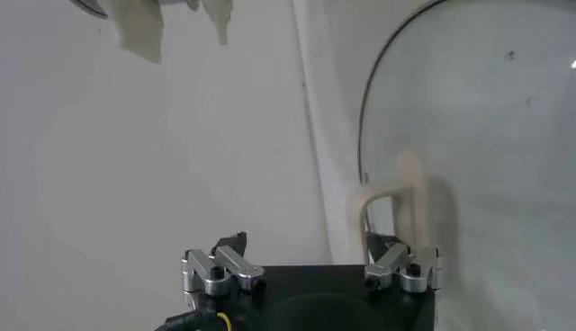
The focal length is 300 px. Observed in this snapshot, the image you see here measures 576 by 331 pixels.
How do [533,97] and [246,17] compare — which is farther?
[246,17]

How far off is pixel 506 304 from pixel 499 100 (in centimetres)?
11.7

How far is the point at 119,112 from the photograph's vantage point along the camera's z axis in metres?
0.505

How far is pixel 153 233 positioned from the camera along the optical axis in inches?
21.85

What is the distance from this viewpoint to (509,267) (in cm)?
16.3

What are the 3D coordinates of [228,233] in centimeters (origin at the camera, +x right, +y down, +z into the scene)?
(-11.7, 12.3, 58.0)

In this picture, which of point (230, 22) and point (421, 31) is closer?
point (421, 31)

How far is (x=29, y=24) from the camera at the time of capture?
1.508 feet

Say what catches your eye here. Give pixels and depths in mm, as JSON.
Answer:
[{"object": "cover", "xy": [486, 135], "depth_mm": 161}]

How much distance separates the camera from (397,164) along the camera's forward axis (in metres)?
0.264

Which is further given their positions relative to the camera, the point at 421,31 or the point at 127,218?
the point at 127,218

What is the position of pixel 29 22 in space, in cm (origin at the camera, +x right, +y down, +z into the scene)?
(-40.3, -22.9, 45.9)

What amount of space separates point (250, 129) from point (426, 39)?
0.392 metres

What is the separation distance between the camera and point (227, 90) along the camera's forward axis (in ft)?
1.737

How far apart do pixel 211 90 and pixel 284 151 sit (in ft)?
0.568

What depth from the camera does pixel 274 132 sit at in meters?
0.558

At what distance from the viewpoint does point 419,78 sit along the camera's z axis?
208 millimetres

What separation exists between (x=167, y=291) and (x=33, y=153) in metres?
0.340
